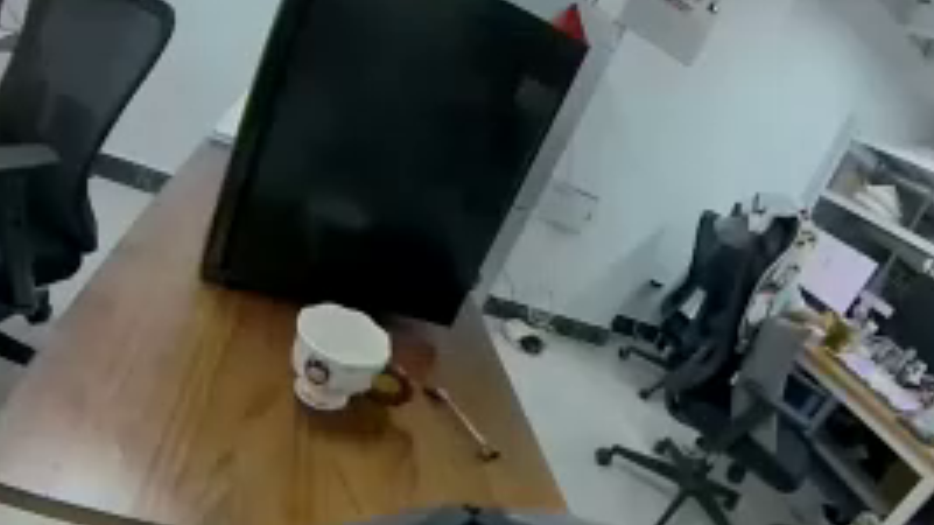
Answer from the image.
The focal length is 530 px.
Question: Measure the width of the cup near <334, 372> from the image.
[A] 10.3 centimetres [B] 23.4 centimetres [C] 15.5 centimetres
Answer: A

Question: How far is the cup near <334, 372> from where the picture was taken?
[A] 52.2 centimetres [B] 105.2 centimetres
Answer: A

